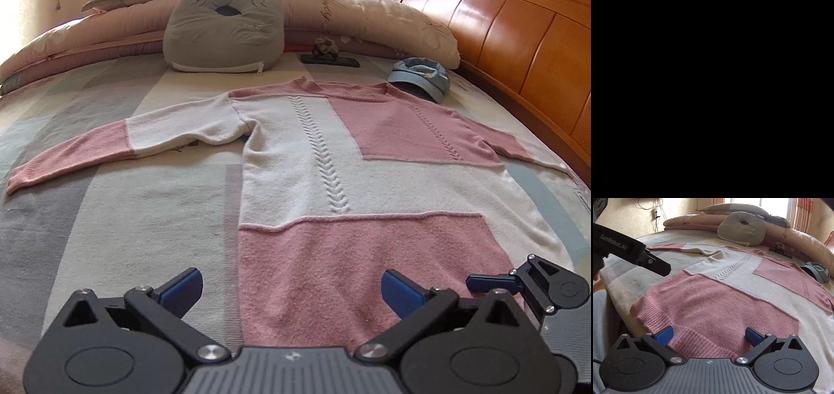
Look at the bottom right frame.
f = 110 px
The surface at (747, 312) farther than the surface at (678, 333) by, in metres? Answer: ~0.033 m
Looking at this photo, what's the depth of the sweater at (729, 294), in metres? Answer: ~0.211 m
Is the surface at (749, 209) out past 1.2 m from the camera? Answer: Nope
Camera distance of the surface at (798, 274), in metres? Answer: ~0.333 m
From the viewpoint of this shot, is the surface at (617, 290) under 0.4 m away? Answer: Yep
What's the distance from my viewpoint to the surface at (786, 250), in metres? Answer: ~0.632 m
